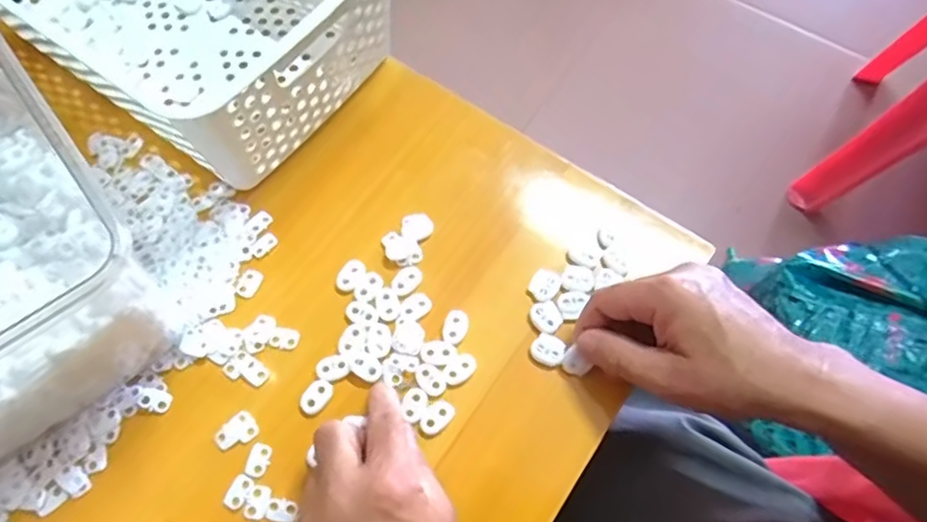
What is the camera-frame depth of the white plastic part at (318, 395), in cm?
38.6
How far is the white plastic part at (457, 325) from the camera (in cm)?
40.3
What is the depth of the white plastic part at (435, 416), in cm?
37.6
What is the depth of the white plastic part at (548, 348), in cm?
39.7
